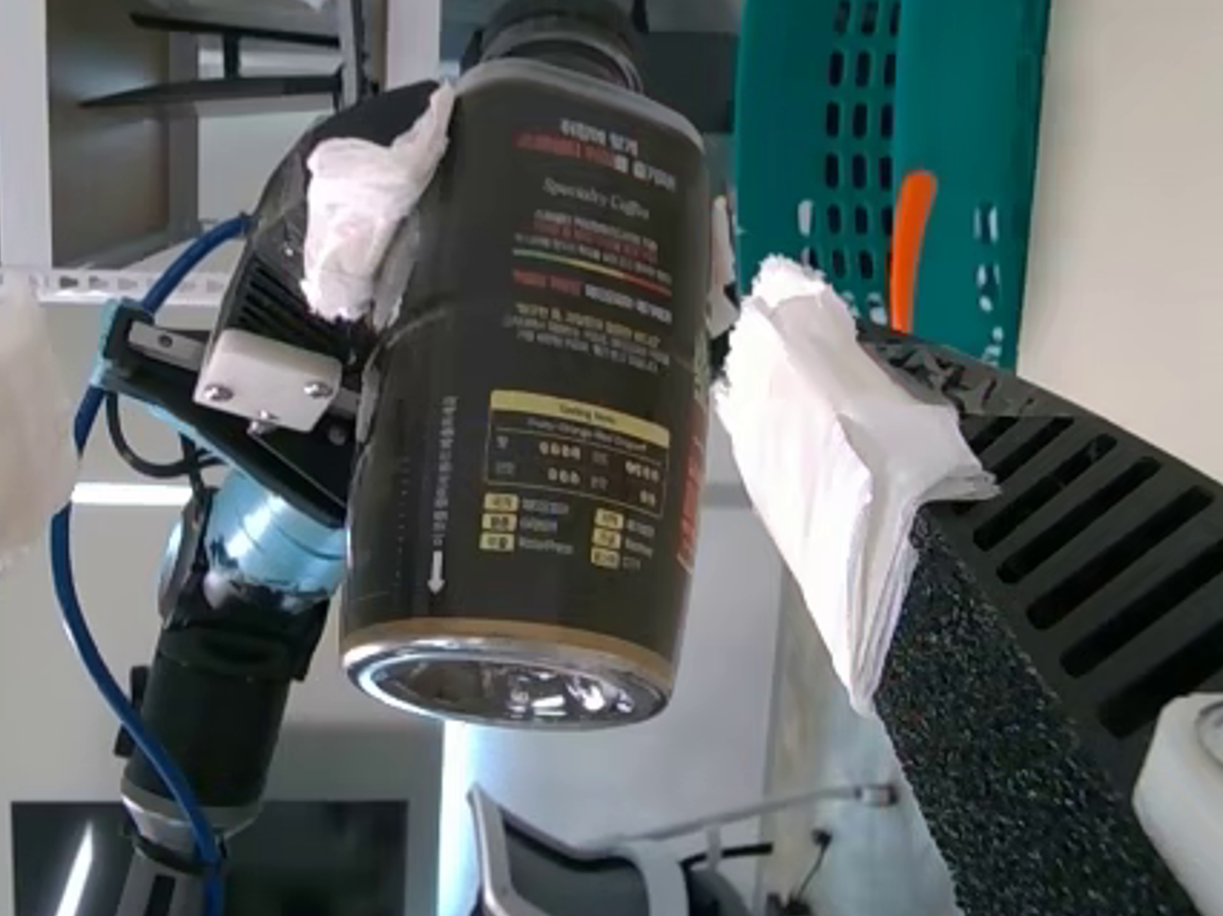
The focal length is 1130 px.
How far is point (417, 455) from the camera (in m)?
0.200
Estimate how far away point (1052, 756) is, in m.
0.069
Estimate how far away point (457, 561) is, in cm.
18.8
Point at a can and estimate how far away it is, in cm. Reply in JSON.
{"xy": [532, 426], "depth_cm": 19.6}
